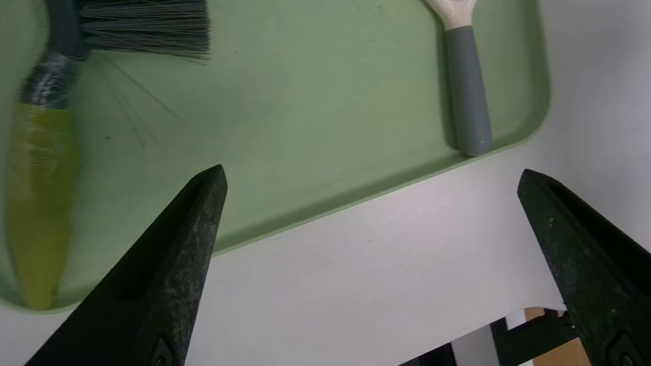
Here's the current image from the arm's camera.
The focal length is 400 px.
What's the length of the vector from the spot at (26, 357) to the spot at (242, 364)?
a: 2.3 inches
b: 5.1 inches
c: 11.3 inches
b
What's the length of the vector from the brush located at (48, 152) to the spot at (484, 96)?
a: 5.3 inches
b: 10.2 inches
b
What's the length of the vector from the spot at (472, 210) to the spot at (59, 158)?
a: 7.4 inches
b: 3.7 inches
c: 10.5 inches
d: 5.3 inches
c
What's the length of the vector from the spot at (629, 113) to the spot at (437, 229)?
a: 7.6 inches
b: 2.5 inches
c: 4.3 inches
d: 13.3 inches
a
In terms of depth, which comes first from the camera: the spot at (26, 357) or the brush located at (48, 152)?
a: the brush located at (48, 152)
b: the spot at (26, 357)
a
